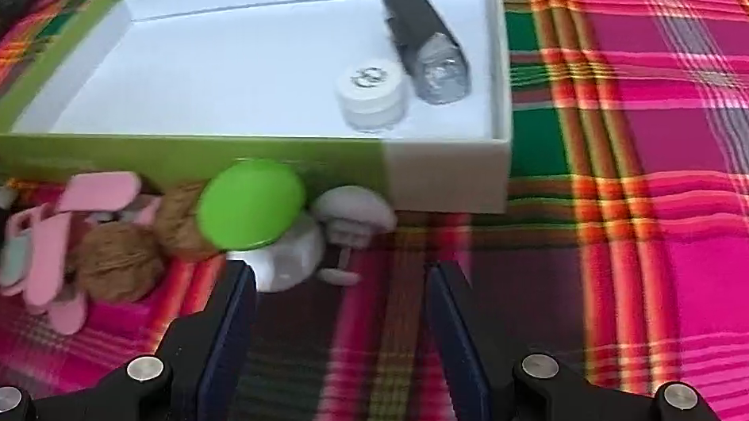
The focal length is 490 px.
grip width for the green lid near 254,200 - 33 millimetres
the green lid near 254,200 distance from lens - 144 millimetres
